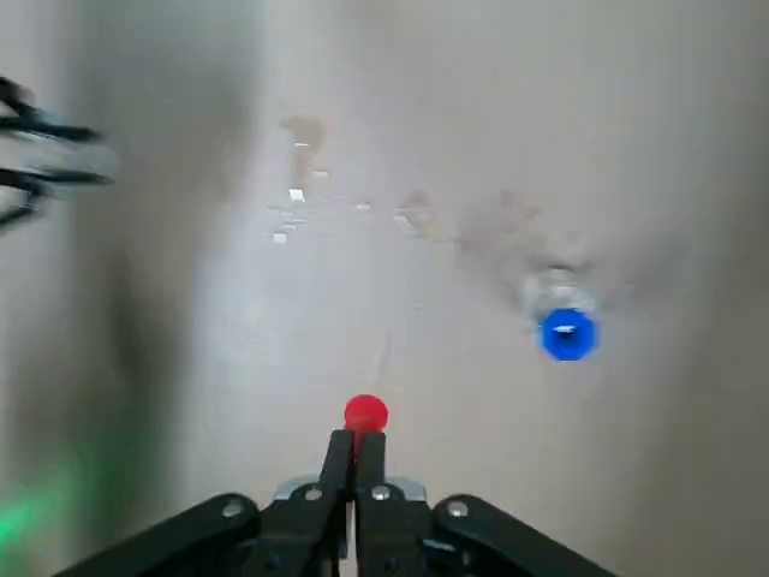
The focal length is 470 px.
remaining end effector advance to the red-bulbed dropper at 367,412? 1.6 centimeters
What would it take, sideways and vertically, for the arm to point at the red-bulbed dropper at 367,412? Right: 0.2 centimeters / up: 0.8 centimeters
